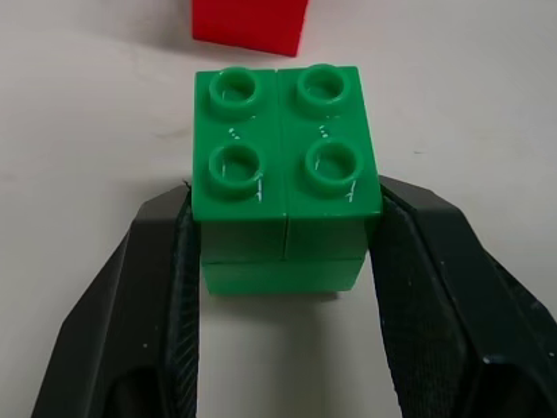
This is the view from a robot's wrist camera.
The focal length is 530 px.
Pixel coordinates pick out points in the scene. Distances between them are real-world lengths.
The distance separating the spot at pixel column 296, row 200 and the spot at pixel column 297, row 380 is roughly 3.5 cm.
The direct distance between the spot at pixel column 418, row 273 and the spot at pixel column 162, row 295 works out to 3.4 cm.
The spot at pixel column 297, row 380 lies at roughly 10.0 cm from the camera.
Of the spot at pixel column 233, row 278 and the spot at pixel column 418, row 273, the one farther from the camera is the spot at pixel column 233, row 278.
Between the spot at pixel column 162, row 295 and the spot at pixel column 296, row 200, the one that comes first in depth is the spot at pixel column 162, row 295.
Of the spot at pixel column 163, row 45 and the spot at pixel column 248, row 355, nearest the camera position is the spot at pixel column 248, row 355.
